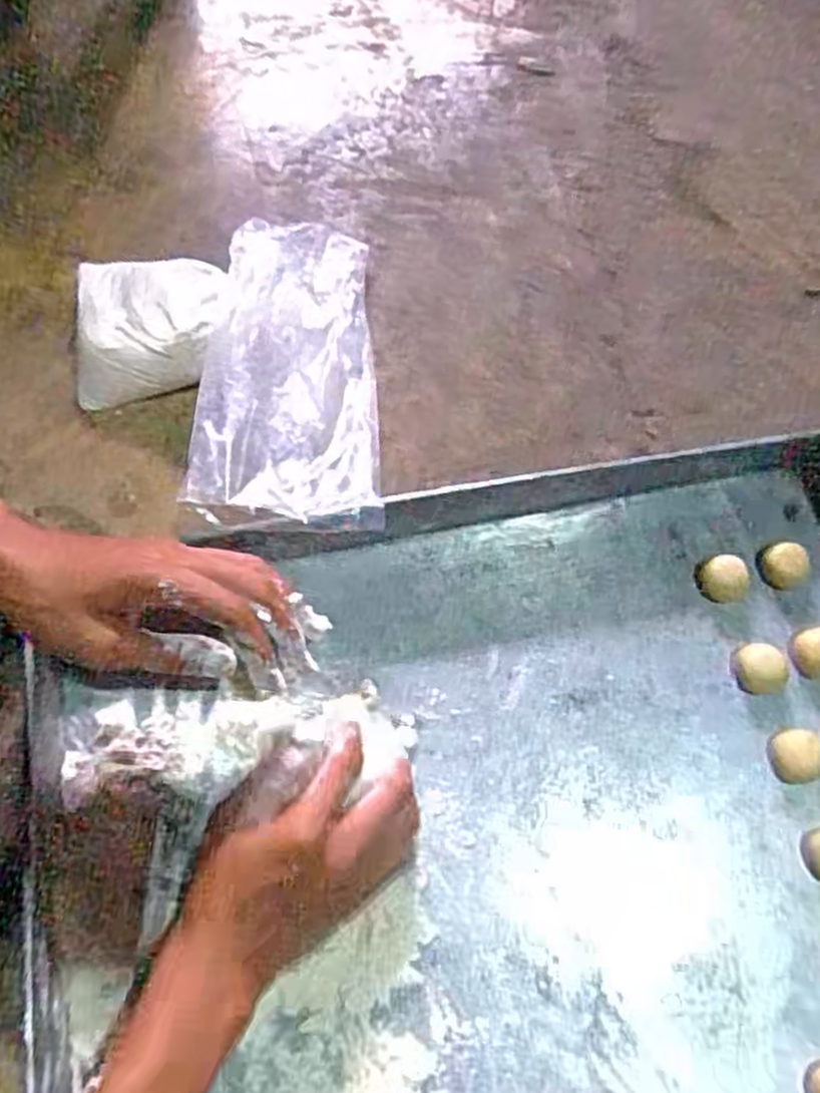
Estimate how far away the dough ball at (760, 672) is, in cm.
48.5
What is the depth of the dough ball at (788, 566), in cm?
49.8
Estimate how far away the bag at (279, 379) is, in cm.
52.4
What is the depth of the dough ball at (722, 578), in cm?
49.0
